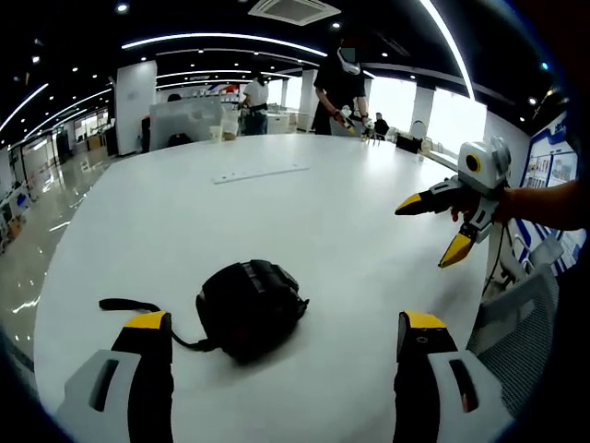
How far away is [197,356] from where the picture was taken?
142mm

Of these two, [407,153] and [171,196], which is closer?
[171,196]

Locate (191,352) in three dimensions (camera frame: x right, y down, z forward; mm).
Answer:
(-100, 128, 145)

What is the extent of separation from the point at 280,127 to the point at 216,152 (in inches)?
117.33

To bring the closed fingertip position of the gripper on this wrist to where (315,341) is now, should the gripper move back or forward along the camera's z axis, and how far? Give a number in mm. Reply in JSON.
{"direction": "forward", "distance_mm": 60}

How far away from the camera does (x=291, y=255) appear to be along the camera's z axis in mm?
282

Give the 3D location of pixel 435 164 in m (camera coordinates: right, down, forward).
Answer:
(1.194, -0.489, 1.227)

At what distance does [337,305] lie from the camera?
0.704ft

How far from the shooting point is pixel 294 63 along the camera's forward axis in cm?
443.1

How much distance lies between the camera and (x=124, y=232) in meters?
0.277

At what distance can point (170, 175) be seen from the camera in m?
0.498

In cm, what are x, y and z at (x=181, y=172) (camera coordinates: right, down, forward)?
(-34.1, -16.1, 52.1)

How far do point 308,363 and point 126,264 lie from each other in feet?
0.960

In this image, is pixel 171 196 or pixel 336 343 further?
pixel 171 196

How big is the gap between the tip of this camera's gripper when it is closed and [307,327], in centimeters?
9.1

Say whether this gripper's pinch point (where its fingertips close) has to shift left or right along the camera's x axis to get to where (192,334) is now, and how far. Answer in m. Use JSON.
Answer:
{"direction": "left", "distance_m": 0.108}

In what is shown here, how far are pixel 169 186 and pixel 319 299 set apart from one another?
1.492ft

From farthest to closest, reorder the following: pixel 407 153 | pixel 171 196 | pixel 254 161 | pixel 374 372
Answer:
pixel 407 153 → pixel 254 161 → pixel 171 196 → pixel 374 372

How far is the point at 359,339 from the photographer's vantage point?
0.177 m

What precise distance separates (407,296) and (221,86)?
6.882m

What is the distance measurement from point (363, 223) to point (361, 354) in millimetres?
260

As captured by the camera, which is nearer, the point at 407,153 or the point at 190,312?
the point at 190,312

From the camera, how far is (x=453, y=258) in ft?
0.540

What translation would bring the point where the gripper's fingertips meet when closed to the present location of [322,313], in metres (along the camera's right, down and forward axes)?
(0.032, 0.044, 0.089)

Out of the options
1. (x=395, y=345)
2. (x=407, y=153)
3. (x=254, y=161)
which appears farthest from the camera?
(x=407, y=153)

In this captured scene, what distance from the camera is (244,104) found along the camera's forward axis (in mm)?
2485

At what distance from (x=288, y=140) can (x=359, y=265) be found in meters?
0.887
